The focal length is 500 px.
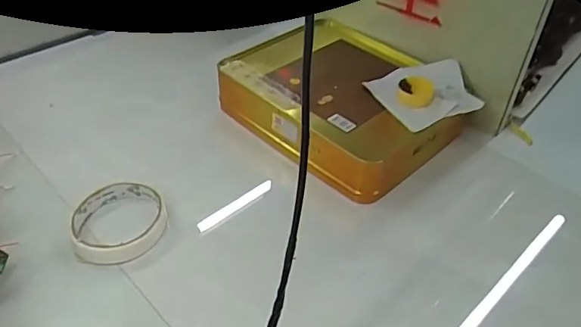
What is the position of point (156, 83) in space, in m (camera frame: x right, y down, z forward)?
(-0.175, -0.104, 0.656)

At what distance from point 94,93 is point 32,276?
11.23 inches

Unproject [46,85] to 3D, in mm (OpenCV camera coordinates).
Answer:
(-314, -101, 646)

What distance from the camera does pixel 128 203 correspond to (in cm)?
50.1

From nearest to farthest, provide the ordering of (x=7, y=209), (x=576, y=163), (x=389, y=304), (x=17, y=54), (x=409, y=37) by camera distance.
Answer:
(x=389, y=304)
(x=7, y=209)
(x=576, y=163)
(x=409, y=37)
(x=17, y=54)

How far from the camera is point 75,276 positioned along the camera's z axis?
430 millimetres

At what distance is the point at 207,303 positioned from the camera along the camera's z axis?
0.415 m

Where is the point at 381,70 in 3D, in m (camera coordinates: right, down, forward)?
(0.110, -0.112, 0.605)

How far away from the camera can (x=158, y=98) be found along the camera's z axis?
2.071 feet

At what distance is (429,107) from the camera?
1.797 ft

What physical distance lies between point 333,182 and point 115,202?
221mm

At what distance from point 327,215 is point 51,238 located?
0.849 feet

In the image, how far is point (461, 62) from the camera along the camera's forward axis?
23.45 inches

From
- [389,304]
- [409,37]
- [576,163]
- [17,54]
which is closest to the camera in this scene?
[389,304]

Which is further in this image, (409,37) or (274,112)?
(409,37)

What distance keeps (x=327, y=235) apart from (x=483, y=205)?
0.562ft

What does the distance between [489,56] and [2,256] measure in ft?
1.738

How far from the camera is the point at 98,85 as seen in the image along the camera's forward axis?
0.649 metres

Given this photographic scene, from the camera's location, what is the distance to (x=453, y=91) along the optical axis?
582 millimetres

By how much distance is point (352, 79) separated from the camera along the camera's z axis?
59.1 centimetres

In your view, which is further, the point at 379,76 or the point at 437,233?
the point at 379,76

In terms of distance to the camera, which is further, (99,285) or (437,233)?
(437,233)

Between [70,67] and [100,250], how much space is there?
1.110 feet
